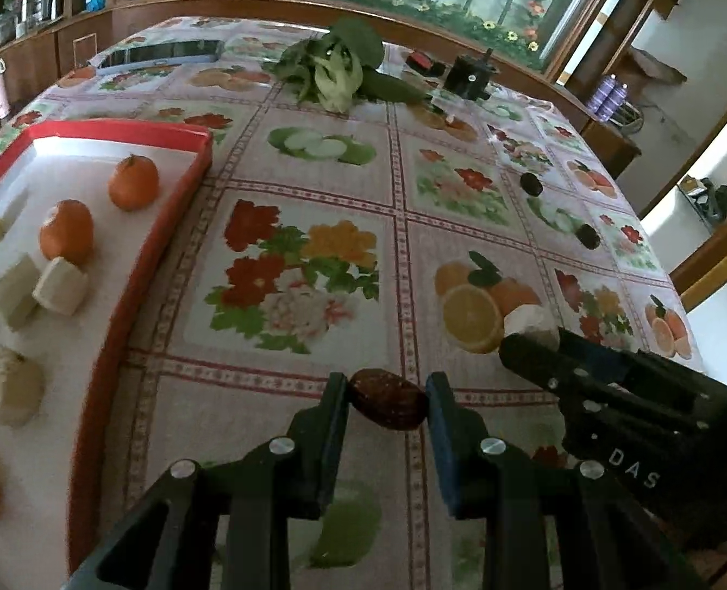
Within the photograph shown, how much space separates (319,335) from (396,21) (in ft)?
3.920

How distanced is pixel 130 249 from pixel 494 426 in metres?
0.216

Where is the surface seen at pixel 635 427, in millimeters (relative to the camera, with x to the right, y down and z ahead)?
(88, 44, 76)

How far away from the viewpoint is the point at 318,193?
0.210 meters

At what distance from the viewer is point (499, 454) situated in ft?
0.234

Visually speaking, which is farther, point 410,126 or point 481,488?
point 410,126

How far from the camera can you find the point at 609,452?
75 mm

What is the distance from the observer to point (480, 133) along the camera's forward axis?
0.350 metres

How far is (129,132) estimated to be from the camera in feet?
0.553

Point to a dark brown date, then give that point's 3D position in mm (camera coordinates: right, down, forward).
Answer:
(389,406), at (8, 37, 106)

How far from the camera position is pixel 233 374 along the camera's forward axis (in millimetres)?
136

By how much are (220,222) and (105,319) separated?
0.085 m

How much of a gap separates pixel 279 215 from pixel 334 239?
0.120ft

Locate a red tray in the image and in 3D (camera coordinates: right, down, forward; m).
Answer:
[179, 204], at (-0.097, -0.047, 0.151)

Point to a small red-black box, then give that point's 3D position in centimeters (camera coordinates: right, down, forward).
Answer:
(424, 63), at (8.6, -35.1, 41.2)

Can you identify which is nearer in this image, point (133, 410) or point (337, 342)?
point (133, 410)

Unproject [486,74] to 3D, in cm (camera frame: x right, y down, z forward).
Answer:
(17.0, -31.8, 37.9)

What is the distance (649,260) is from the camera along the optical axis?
299 millimetres

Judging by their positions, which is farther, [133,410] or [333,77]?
[333,77]

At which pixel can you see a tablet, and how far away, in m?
(160, 55), 0.271 m

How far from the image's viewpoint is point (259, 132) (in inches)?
9.21
